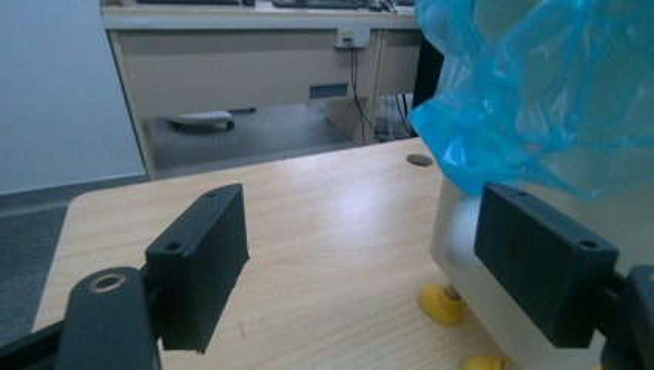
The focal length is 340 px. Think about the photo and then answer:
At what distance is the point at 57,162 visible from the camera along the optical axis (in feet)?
4.318

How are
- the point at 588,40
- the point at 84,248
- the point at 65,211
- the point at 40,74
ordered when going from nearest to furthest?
the point at 588,40 → the point at 84,248 → the point at 40,74 → the point at 65,211

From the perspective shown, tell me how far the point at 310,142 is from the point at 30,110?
1.263 meters

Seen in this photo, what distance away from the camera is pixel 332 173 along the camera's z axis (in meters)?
0.559

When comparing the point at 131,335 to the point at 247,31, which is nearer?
the point at 131,335

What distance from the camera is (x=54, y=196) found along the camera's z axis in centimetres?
136.4

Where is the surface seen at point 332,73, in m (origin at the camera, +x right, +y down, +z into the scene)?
(0.030, -0.542, 1.625)

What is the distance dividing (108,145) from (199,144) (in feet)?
1.835

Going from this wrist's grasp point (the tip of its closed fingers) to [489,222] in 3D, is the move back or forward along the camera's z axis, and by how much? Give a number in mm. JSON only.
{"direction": "back", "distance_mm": 19}

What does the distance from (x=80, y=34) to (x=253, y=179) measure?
1.085 meters

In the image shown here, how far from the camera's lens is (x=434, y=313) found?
32.5 centimetres

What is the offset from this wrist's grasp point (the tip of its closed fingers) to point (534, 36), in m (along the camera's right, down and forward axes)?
(0.064, -0.060, 0.007)

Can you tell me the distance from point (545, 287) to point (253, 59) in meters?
1.528

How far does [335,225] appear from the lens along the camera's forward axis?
1.445ft

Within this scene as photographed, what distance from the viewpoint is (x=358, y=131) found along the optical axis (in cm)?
194.1

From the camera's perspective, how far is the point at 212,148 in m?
1.853

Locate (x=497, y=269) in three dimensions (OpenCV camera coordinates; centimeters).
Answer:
(4.7, 2.3, 9.0)

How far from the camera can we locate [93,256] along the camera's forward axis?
1.214 feet

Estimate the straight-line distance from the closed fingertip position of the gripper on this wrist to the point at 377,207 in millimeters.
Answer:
376

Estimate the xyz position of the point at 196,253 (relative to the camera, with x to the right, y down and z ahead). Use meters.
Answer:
(-0.026, 0.014, 0.067)

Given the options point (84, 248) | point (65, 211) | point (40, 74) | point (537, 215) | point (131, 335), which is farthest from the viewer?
point (65, 211)

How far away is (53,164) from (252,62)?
0.894 metres

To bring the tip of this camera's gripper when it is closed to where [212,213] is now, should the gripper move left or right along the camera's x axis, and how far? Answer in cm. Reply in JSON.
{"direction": "left", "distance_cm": 3.8}

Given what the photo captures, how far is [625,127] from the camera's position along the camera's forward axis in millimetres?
129

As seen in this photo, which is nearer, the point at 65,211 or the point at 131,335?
the point at 131,335

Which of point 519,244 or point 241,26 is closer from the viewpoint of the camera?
point 519,244

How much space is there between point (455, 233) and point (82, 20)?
1.442 m
